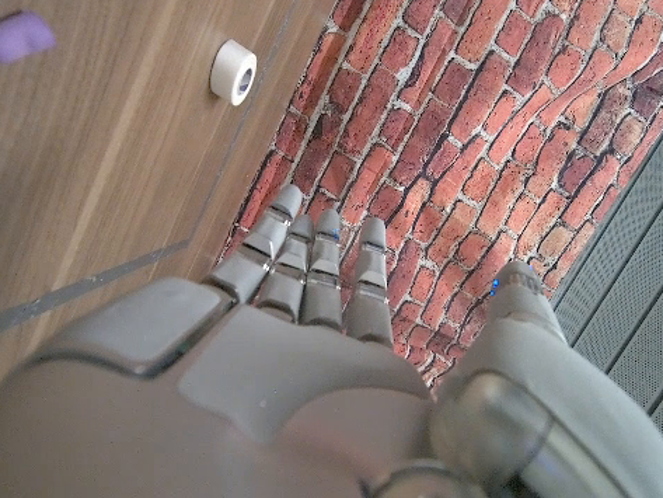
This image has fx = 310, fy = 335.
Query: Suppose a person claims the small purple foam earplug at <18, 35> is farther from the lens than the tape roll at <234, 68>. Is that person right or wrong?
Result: wrong
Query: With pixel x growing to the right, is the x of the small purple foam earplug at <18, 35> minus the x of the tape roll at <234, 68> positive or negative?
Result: negative
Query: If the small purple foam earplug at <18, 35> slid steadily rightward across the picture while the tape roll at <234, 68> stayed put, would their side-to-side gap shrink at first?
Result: yes
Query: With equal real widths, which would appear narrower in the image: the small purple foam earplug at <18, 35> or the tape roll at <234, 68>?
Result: the tape roll
